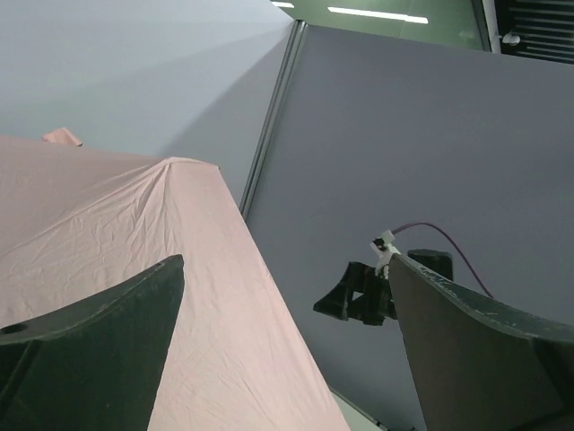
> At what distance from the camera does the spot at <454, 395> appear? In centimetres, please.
9.0
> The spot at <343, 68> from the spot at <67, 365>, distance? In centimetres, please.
103.2
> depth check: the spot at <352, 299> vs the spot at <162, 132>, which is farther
spot at <162, 132>
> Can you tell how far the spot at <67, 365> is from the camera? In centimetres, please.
7.1
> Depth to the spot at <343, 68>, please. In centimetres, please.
97.9
